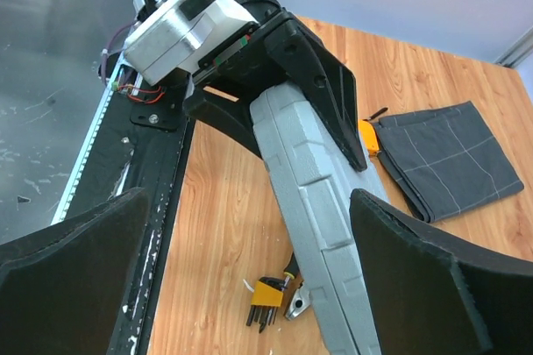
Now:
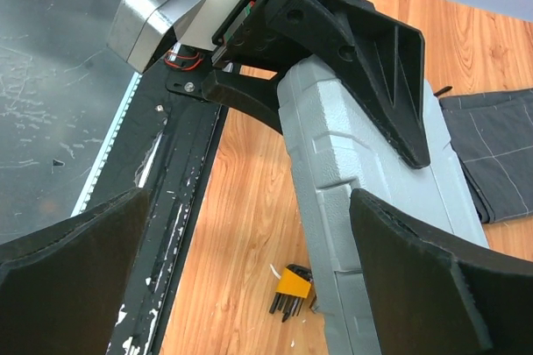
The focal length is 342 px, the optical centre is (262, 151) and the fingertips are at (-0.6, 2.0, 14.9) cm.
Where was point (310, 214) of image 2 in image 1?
[293, 207]
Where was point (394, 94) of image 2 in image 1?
[343, 115]
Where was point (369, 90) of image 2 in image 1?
[332, 110]
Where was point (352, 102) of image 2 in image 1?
[318, 119]
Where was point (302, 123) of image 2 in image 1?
[281, 135]
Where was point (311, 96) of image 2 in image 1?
[289, 113]
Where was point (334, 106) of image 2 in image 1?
[308, 121]
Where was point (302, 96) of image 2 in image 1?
[279, 114]
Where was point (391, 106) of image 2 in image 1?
[342, 124]
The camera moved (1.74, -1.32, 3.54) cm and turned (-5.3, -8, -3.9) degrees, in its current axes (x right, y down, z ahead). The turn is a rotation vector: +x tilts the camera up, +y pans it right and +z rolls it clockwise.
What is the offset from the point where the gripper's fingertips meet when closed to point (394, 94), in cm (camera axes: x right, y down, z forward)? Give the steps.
Match in image 1: (343, 115)
Lens distortion: small
Without the rotation = (343, 115) rotated by (5.3, 8, 3.9) degrees = (401, 88)
Parallax in x = 401 - 394 = 7 px, too small to triangulate
Depth ~ 18.4 cm
Right of the camera = (x - centre x) * depth / focal length = (394 - 262) * 18.4 / 342 = 7.1 cm
Down from the camera = (y - centre y) * depth / focal length = (94 - 151) * 18.4 / 342 = -3.1 cm
From the fingertips = (right, down, depth) - fingertips = (7.1, -3.1, 18.4) - (-0.6, 2.0, 14.9) = (7.7, -5.1, 3.5) cm
Is that point where the fingertips would close? no
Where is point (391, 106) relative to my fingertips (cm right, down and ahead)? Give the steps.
Match in image 1: (342, 124)
Lens distortion: small
Without the rotation = (342, 124) rotated by (5.3, 8, 3.9) degrees = (399, 97)
Parallax in y = 97 - 106 = -9 px, too small to triangulate
Depth ~ 18.2 cm
Right of the camera = (x - centre x) * depth / focal length = (391 - 262) * 18.2 / 342 = 6.9 cm
Down from the camera = (y - centre y) * depth / focal length = (106 - 151) * 18.2 / 342 = -2.4 cm
From the fingertips = (right, down, depth) - fingertips = (6.9, -2.4, 18.2) - (-0.6, 2.0, 14.9) = (7.5, -4.4, 3.3) cm
Is that point where the fingertips would close? no
